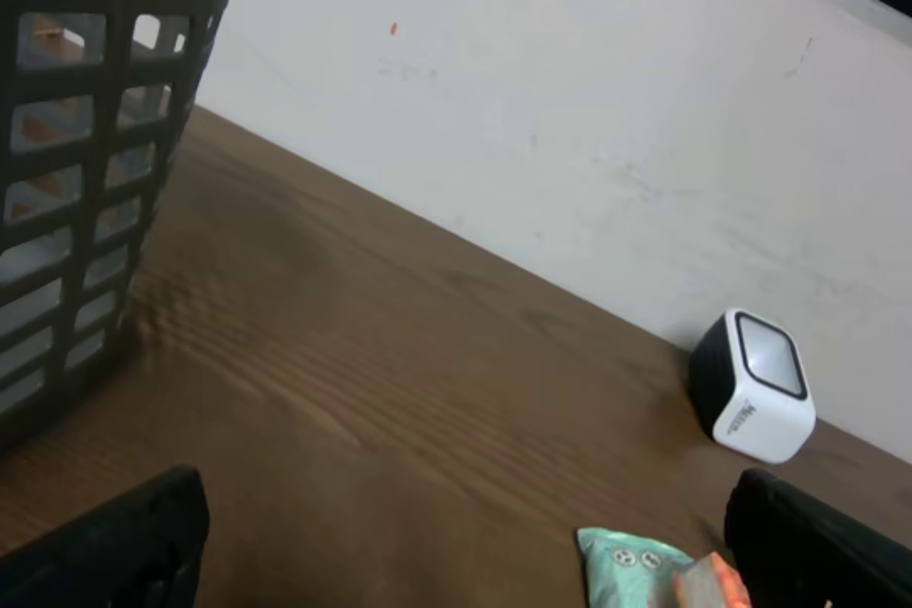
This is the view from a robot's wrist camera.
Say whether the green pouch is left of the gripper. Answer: no
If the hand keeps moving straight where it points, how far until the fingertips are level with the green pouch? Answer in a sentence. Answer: The forward distance from the fingertips along the tool axis to the green pouch is 13.3 cm.
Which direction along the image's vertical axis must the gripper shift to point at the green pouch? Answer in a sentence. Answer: For pointing at the green pouch, the required shift in the wrist image is down.
